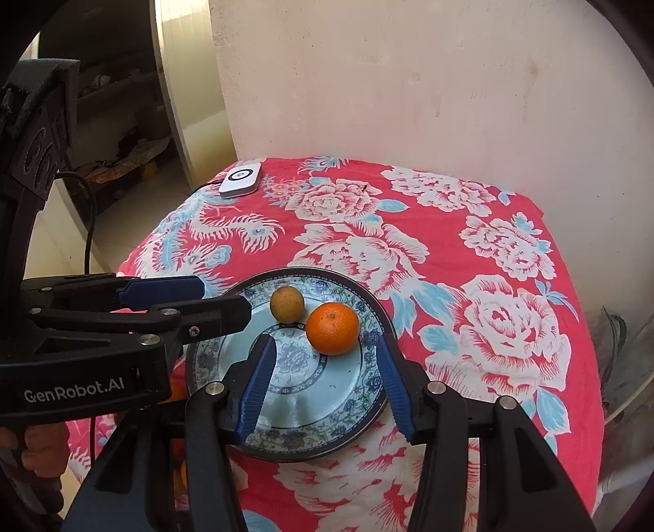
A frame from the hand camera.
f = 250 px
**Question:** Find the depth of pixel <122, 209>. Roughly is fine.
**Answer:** 173 cm

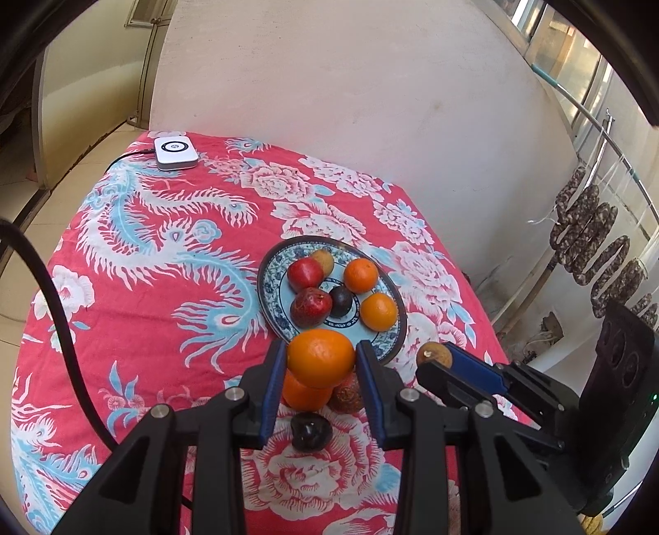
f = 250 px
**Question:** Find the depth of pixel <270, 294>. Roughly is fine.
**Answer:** 21 cm

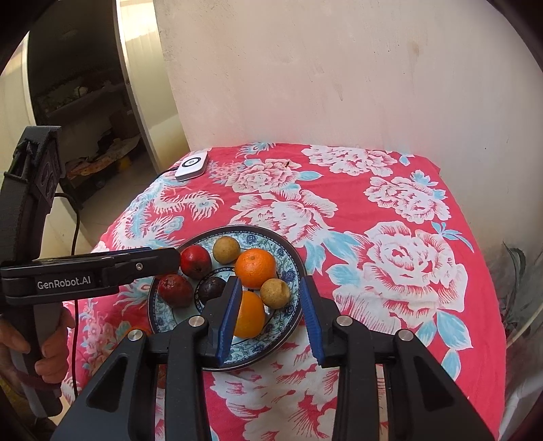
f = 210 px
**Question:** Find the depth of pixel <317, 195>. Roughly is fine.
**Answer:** 27 cm

